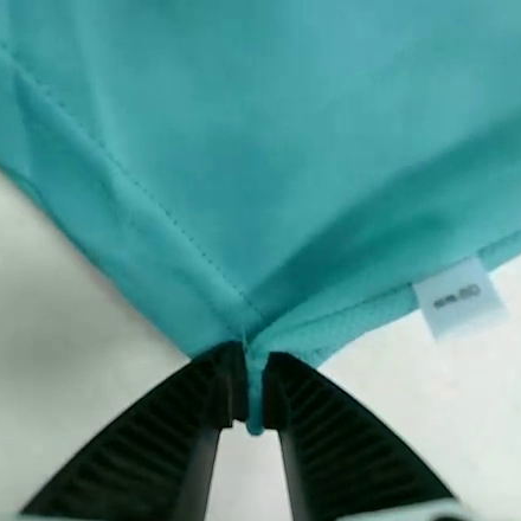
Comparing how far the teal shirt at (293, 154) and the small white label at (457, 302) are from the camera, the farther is the small white label.
